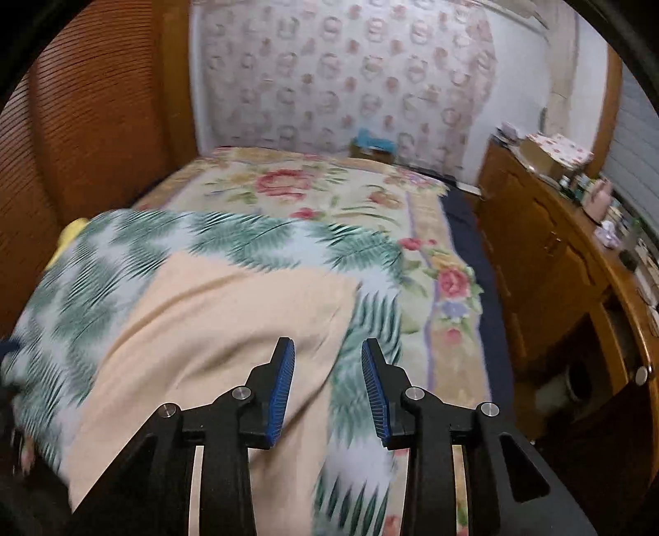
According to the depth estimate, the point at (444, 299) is 25.7 in from the camera.
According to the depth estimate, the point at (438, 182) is 48.8 in from the camera.
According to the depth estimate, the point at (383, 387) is 3.4 in from the camera.
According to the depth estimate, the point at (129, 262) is 12.4 in from the camera.
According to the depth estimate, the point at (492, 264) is 56.8 in from the camera.
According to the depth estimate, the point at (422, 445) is 2.3 in from the camera.
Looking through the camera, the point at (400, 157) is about 68.8 in away.
